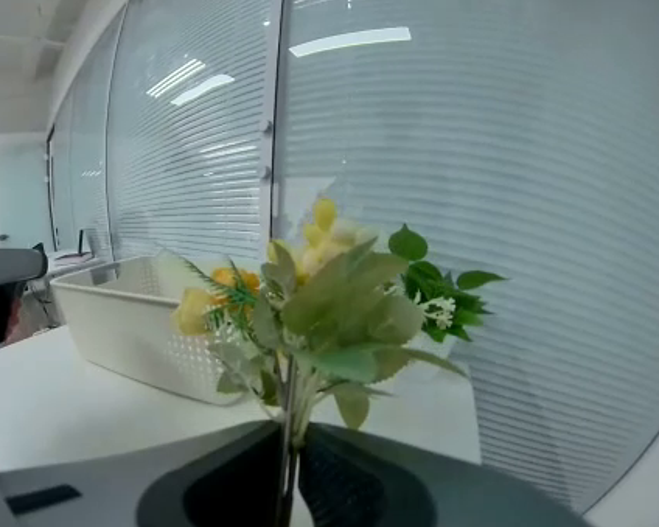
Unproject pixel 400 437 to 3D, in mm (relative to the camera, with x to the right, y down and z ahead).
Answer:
(89, 199, 224)

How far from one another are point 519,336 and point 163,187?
3.486 feet

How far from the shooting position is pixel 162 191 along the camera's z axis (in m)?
0.708

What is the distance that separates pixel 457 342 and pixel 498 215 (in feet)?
0.802

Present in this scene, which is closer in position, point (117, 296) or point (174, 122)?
point (117, 296)

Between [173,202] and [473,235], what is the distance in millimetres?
835

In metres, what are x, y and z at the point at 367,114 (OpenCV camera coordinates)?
(0.077, -0.288, 0.431)

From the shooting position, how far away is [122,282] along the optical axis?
1.238ft

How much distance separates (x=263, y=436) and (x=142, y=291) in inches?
21.05

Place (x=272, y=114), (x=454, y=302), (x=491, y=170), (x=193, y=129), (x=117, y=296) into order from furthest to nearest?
(x=193, y=129) > (x=272, y=114) > (x=491, y=170) > (x=454, y=302) > (x=117, y=296)

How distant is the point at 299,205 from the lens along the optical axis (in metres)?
0.517

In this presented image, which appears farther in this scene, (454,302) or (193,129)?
(193,129)

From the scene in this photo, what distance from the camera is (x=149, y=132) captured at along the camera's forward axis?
70.2cm

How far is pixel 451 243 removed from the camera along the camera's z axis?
0.407 m

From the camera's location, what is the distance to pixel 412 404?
0.927ft

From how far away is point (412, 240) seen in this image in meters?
0.312

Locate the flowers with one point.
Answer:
(310, 296)

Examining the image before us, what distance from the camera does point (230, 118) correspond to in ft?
1.798
